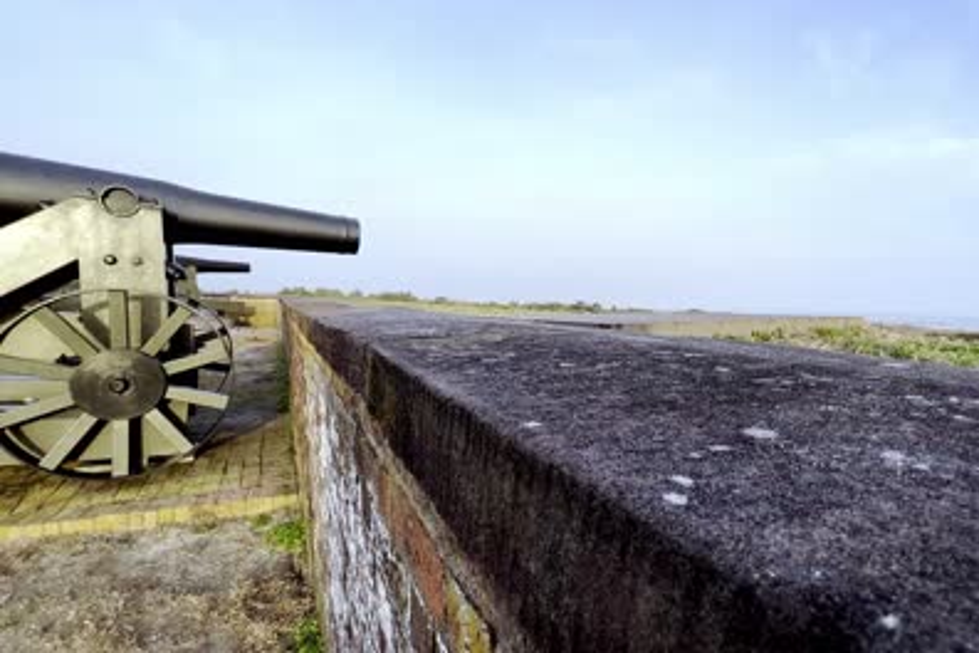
true length of the wheel spoke at pixel (67, 332) (feet)	1.4
the wheel spoke at pixel (67, 332) width (real) (feet)	0.4
the wheel hub at pixel (119, 384)_width (feet)	1.9
distance camera to the wheel hub at pixel (119, 384) (feet)	16.2
